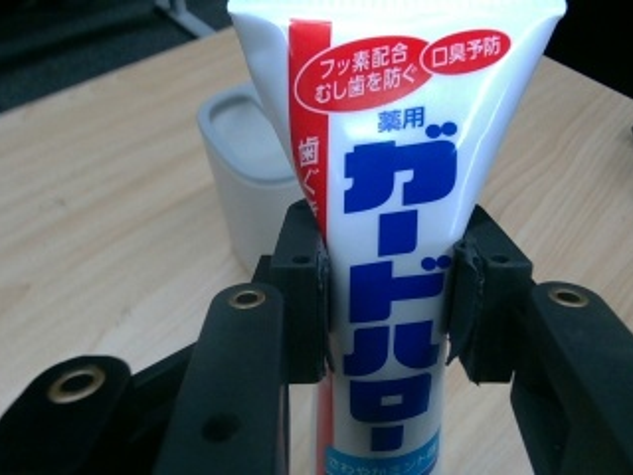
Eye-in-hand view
Distance of the grey bin near (238, 169) relative to the spot at (362, 363)? -> Somewhere around 134 mm.
Compare the depth of the spot at (362, 363) and the grey bin near (238, 169). Which is farther? -> The grey bin near (238, 169) is farther.
How far apart, point to point, are the spot at (24, 194) and the spot at (240, 123)? -> roughly 215 mm
What distance separates the toothpaste tube near (396, 198) from the camera? -> Around 84 mm.
What depth would a depth sensor at the camera report for the spot at (117, 228)? -> Roughly 324 mm.
Range to the spot at (26, 295)? -> 291 mm or so.
Which sits closer to the camera, the spot at (491, 388) or the spot at (578, 317), in this frame? -> That would be the spot at (578, 317).
The spot at (240, 123) and the spot at (24, 194): how much farther off is the second one? -> 113 mm behind.
